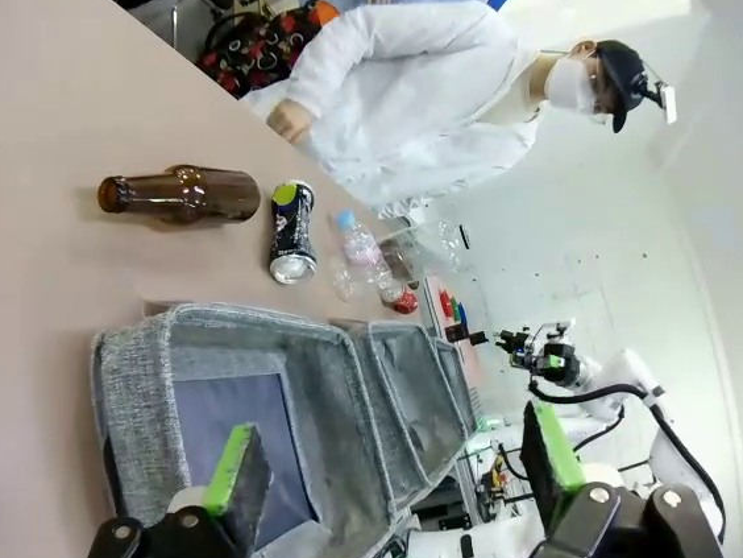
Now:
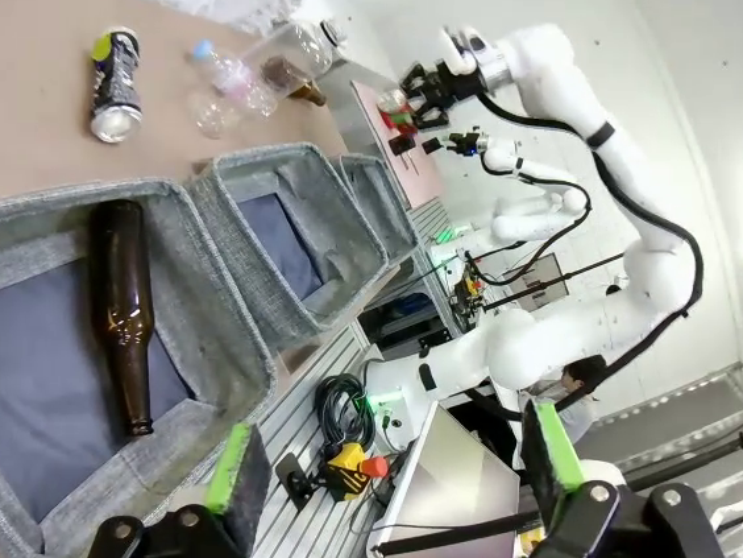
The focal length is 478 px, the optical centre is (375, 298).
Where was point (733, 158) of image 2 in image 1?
out of view
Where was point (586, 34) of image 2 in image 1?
[636, 247]
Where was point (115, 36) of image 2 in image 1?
[301, 189]
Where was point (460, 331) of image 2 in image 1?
[481, 519]
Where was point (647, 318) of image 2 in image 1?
hidden
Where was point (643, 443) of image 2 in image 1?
out of view
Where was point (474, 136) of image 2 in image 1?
[524, 337]
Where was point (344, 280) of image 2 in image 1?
[423, 448]
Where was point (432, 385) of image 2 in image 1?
[471, 556]
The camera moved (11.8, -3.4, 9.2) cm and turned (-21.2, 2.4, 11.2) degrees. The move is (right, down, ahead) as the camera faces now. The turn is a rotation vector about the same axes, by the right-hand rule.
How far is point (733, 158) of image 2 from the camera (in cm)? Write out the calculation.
Same point in image 1: out of view, so can't triangulate
Estimated depth ≈ 236.9 cm
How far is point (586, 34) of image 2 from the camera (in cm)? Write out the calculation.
Same point in image 1: (636, 247)
Lens distortion: too large to triangulate
Estimated depth ≈ 277.2 cm
